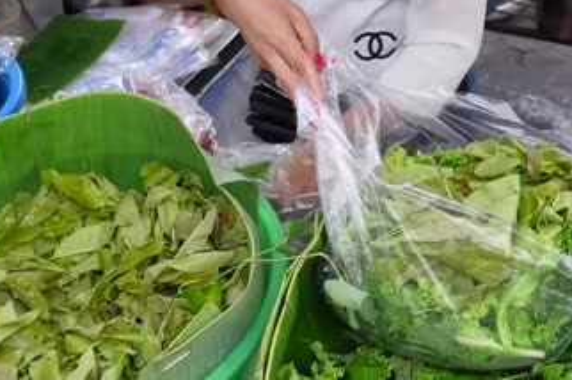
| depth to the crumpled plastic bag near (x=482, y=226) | 1066 mm. |
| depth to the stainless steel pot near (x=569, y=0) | 2420 mm. |
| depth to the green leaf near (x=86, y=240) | 1199 mm. |
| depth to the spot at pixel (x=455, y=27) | 1409 mm. |
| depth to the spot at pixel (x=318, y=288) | 1133 mm. |
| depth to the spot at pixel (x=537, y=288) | 1055 mm. |
